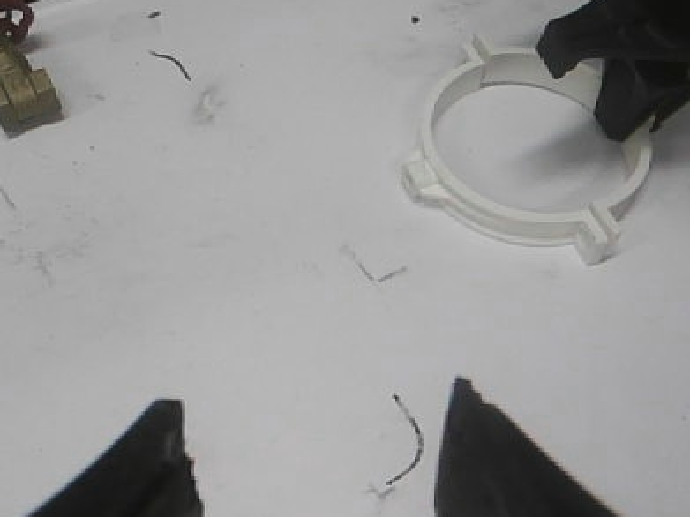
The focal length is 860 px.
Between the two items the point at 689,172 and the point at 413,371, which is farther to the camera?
the point at 689,172

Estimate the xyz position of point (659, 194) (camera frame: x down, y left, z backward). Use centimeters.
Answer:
(-3.3, -16.5, -46.1)

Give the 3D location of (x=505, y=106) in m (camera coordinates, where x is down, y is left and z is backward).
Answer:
(-0.086, -0.091, -0.495)

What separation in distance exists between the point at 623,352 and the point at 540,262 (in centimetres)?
5.9

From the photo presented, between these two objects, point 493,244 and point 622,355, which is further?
point 493,244

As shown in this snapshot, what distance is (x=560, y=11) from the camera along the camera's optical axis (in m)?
0.544

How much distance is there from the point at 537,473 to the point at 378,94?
418mm

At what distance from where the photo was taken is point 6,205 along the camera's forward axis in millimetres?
443

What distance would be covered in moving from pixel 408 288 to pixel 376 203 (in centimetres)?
5.4

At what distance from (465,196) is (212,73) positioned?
172 millimetres

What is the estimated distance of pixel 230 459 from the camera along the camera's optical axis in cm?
36.9

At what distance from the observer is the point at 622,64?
0.427 meters

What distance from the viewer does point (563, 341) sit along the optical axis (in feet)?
1.338

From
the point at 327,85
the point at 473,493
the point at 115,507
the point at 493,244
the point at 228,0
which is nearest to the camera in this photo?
the point at 115,507

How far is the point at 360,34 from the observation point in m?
0.526

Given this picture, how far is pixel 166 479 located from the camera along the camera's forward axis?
0.330 feet

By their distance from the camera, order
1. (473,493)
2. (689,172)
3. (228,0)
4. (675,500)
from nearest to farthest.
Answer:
(473,493)
(675,500)
(689,172)
(228,0)

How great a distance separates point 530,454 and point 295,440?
0.925 ft

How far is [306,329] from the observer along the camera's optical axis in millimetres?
407

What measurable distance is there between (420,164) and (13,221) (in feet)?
0.688

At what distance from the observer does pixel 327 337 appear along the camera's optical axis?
40.5 cm

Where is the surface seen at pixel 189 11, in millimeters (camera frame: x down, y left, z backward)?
(-152, 96, -533)

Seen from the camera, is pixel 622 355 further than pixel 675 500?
Yes
